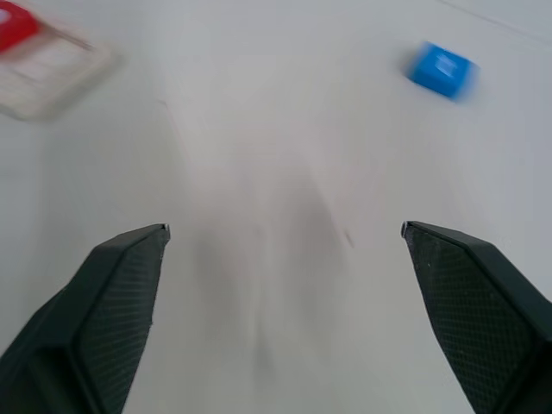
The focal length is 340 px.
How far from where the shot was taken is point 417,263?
0.315 feet

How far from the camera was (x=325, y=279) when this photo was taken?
0.149 m

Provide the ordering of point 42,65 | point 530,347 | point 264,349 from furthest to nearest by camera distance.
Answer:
1. point 42,65
2. point 264,349
3. point 530,347

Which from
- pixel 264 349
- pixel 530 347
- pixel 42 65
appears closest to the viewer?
pixel 530 347

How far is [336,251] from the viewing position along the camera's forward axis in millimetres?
156

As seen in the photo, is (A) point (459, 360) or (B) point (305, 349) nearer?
(A) point (459, 360)

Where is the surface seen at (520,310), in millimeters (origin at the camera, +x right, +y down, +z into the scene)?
(44, 18, 59)

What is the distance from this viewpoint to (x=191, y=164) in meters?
0.171

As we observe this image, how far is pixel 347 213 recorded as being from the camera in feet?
0.544

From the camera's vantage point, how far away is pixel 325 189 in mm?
172

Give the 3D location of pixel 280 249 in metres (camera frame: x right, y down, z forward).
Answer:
(0.005, 0.020, 0.155)

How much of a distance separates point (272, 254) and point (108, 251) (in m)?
0.090

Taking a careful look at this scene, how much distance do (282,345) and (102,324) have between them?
0.087 metres

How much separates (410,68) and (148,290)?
0.682 feet

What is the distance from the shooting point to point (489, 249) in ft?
0.239

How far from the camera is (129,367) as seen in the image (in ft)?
0.245

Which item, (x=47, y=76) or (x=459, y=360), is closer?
(x=459, y=360)

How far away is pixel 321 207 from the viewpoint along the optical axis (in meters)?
0.167

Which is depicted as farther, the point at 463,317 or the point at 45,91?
the point at 45,91

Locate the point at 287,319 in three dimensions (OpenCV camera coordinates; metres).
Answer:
(0.007, 0.047, 0.140)

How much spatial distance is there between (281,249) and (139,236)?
0.081m

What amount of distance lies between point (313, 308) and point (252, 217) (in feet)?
0.161
